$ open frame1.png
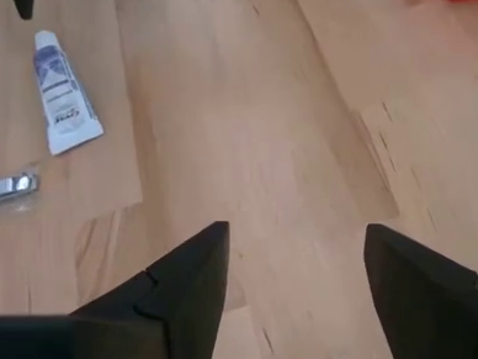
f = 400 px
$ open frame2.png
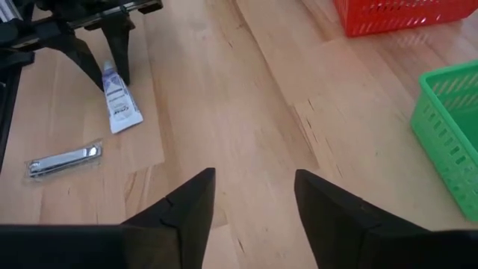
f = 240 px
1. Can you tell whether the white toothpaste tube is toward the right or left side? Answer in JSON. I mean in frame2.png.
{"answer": "left"}
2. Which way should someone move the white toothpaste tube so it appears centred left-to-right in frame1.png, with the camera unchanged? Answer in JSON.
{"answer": "right"}
